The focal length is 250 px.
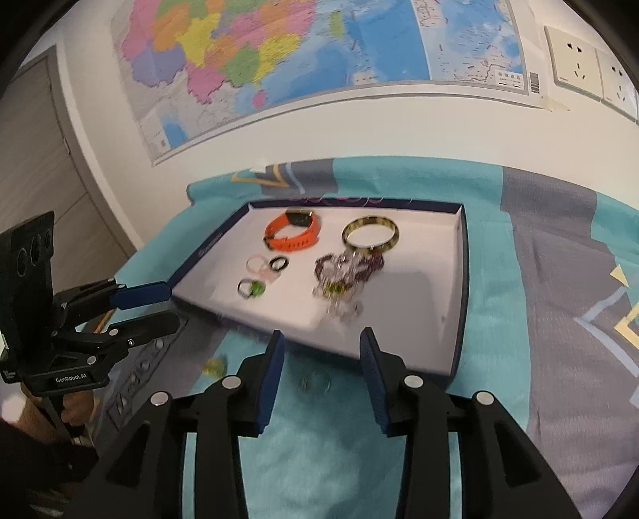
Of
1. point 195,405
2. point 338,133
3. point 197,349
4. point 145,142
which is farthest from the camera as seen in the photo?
point 145,142

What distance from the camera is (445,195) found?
295 millimetres

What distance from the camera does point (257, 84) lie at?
1.016ft

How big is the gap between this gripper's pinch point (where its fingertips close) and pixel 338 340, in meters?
0.055

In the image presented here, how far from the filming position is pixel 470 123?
22.9 centimetres

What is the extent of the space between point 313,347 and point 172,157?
2.229ft

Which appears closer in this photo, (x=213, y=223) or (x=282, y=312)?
(x=282, y=312)

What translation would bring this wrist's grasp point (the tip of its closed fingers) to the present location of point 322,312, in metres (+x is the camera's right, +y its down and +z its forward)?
(0.000, -0.006, 0.075)

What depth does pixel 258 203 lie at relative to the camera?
1.137 feet

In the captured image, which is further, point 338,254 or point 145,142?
point 145,142

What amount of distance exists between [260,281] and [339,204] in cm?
13.1

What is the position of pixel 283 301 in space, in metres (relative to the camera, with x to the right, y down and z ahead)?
(-0.034, 0.024, 0.225)

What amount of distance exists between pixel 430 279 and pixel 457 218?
8.7cm

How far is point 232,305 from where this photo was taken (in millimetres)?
239

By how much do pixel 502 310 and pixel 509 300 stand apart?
0.014 m

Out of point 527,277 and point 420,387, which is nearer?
point 420,387

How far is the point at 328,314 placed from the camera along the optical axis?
0.201 meters

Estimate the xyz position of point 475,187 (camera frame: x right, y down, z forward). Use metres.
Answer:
(0.208, -0.119, 0.267)

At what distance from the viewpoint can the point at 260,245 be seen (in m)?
0.302

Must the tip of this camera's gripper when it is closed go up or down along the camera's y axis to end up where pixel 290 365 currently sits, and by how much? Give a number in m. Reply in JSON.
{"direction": "down", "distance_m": 0.032}

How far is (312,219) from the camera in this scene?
0.279 m

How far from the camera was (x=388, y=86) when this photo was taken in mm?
245

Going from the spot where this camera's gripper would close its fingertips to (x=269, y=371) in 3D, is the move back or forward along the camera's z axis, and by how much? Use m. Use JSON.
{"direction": "back", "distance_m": 0.040}

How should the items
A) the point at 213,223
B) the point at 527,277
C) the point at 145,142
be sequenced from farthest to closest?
the point at 145,142
the point at 213,223
the point at 527,277

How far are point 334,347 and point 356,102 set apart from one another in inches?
12.59

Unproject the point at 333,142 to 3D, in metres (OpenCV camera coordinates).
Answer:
(0.020, -0.210, 0.345)

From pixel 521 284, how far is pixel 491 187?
0.535ft
